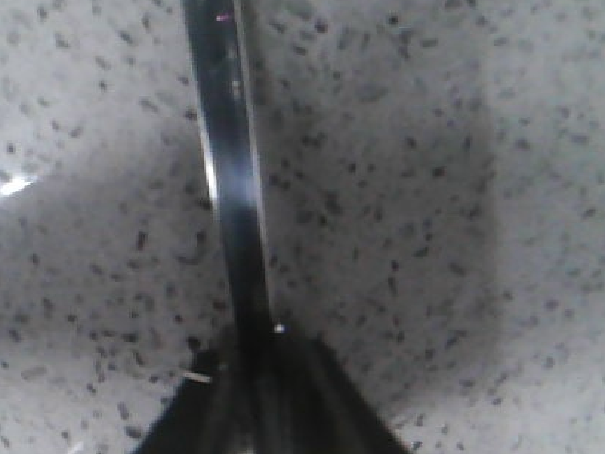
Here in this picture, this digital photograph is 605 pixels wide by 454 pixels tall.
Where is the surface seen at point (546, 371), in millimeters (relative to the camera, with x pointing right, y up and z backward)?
(45, -27, -140)

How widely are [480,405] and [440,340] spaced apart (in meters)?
0.017

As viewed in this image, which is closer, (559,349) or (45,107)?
(45,107)

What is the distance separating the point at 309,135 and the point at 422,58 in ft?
0.070

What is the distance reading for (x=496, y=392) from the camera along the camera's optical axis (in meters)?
0.139

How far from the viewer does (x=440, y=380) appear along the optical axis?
13.6 cm

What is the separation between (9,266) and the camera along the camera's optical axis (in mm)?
112

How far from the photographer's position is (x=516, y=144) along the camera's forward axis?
0.409 feet

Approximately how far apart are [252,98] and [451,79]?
1.29 inches

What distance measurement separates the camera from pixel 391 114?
0.387 feet

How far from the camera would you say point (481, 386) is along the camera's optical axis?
0.454 ft

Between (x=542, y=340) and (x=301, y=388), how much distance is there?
2.28 inches

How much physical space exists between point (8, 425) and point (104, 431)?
0.016 m

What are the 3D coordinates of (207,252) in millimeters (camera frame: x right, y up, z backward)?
(-15, -4, -118)

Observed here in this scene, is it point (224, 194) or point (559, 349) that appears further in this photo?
point (559, 349)

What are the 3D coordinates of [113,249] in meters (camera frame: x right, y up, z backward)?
(-0.030, -0.004, -0.115)

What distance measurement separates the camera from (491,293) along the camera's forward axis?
5.22 inches

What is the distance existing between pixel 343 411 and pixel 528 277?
0.056 m

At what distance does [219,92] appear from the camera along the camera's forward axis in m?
0.109

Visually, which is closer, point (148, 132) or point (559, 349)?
point (148, 132)

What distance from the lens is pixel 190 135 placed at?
112 mm
